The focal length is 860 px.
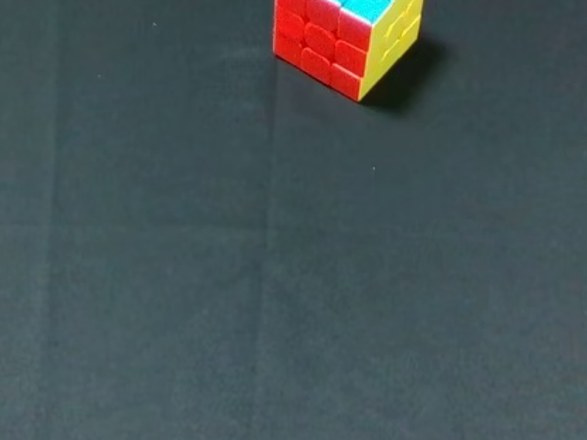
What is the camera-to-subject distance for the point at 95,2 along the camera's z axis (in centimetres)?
48.1

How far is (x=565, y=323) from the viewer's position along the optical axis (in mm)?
383

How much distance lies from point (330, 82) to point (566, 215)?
0.135m

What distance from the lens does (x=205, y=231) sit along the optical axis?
0.404 meters

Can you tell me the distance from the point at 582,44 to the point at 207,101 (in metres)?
0.203

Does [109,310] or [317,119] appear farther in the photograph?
[317,119]

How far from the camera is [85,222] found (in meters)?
0.405

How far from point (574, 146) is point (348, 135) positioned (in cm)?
11.2

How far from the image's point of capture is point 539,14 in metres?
0.482

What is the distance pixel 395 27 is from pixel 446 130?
2.26 inches

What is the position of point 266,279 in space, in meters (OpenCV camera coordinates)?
(-0.012, 0.027, 0.391)

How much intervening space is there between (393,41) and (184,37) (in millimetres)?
113

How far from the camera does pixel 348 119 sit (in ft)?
1.448

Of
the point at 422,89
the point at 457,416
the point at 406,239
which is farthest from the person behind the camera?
the point at 422,89

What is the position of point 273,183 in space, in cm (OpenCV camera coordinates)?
(-1.0, -1.8, 42.0)

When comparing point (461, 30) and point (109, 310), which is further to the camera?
point (461, 30)

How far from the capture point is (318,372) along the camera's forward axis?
1.207ft

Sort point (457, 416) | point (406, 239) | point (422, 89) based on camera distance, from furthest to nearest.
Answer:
point (422, 89) > point (406, 239) > point (457, 416)

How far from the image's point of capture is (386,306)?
386 mm

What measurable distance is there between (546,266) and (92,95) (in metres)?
0.241

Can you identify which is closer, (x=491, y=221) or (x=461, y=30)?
(x=491, y=221)

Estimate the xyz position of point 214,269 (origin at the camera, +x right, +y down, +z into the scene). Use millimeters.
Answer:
(-36, 23, 393)

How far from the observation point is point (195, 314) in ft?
1.248
